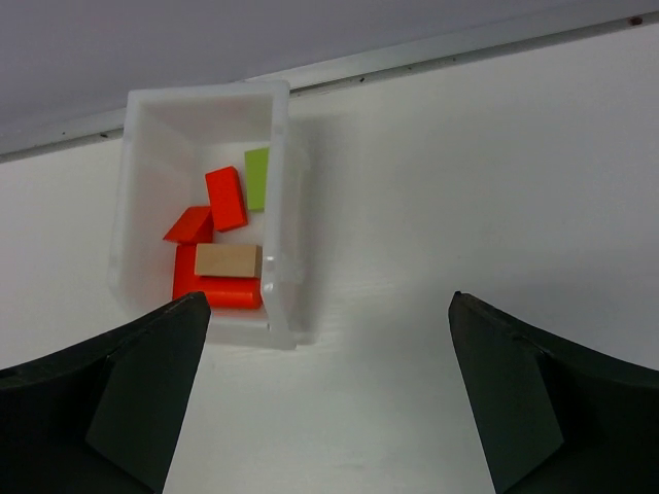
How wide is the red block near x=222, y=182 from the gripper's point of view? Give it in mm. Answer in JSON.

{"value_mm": 27}

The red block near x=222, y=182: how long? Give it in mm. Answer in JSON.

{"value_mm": 51}

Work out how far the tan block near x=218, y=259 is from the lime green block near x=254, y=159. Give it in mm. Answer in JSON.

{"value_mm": 87}

